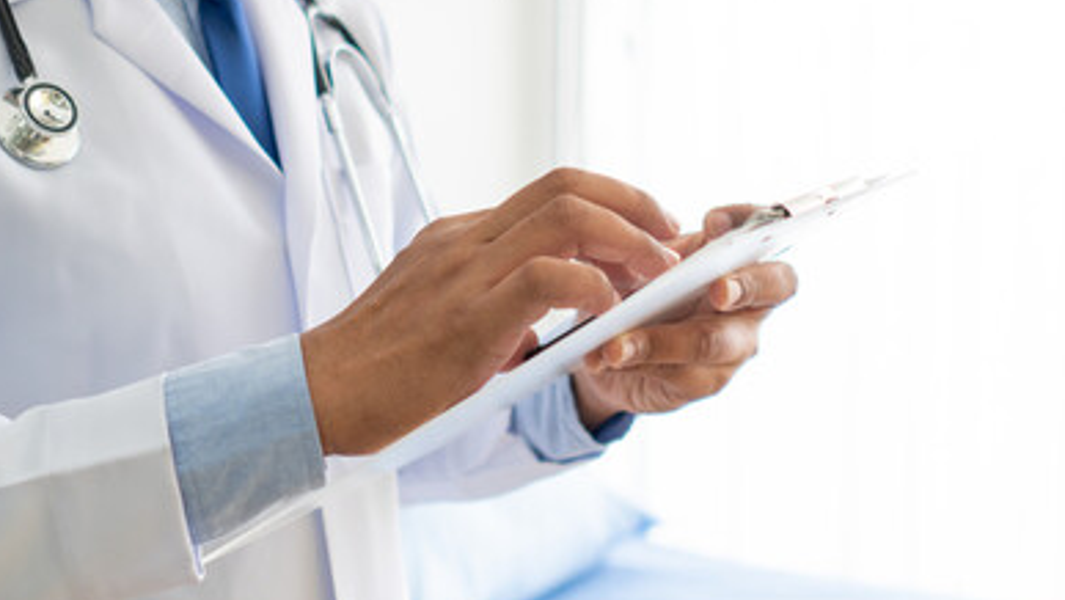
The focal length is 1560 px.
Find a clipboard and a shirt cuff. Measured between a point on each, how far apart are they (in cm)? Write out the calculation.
Clipboard: at (576, 345), depth ≈ 61.8 cm
Shirt cuff: at (243, 436), depth ≈ 57.3 cm
Gap across the image ≈ 13.0 cm
Depth gap = 61.8 - 57.3 = 4.5 cm
Distance = √(gap across the image² + depth gap²) = √(13.0² + 4.5²) = 13.8 cm
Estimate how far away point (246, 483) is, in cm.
57.9
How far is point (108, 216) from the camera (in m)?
0.702
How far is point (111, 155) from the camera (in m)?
0.720
